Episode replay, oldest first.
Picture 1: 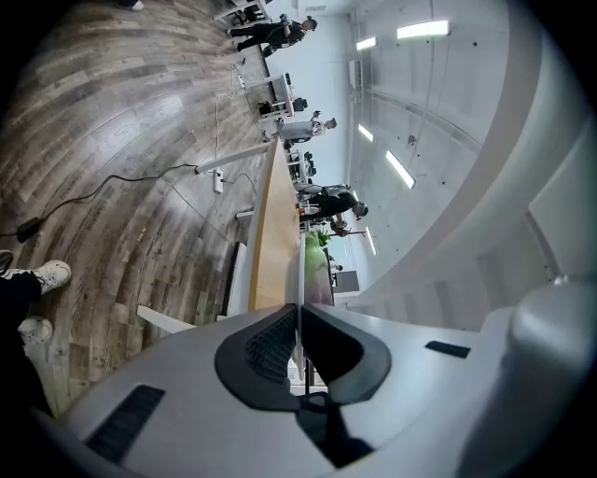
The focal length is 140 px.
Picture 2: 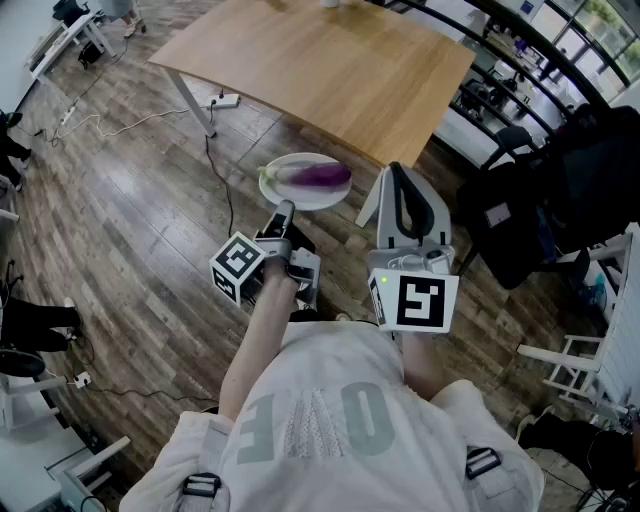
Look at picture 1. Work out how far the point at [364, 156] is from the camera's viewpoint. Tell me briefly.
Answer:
It's roughly 553 cm from the lens.
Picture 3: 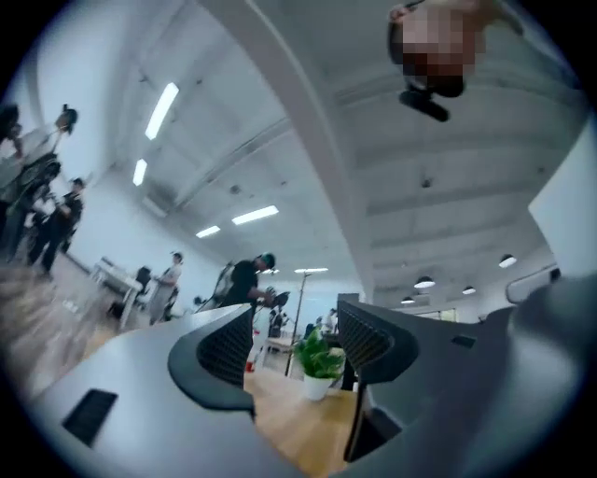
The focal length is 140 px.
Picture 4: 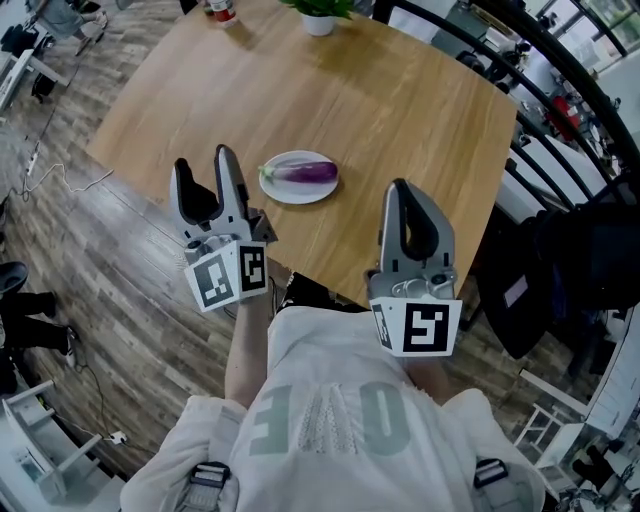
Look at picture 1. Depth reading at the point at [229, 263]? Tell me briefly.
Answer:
Looks like 130 cm.
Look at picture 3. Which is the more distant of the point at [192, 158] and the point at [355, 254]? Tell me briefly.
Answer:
Probably the point at [192, 158].
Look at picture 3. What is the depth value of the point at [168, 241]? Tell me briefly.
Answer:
The camera is 403 cm from the point at [168, 241].
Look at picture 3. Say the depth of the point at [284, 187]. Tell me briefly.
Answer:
307 cm, roughly.
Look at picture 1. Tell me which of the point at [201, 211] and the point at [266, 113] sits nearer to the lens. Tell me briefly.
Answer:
Pretty sure it's the point at [201, 211].
